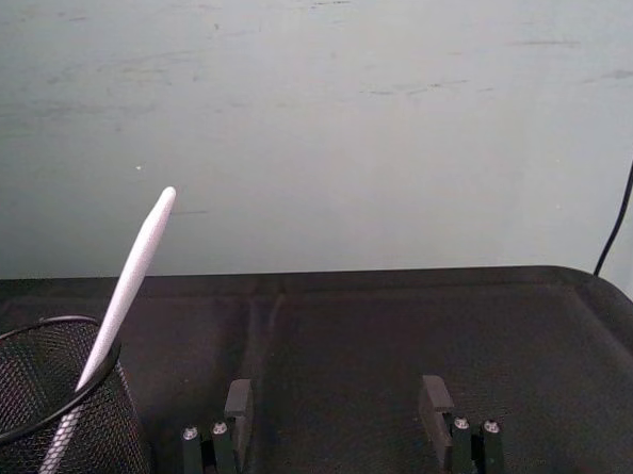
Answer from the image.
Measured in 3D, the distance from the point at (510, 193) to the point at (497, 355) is 45.9 cm.
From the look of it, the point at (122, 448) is 22.0 cm from the camera.
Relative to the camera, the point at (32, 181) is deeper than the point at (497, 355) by 41.0 cm.
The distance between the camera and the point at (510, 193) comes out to 72.2 cm.
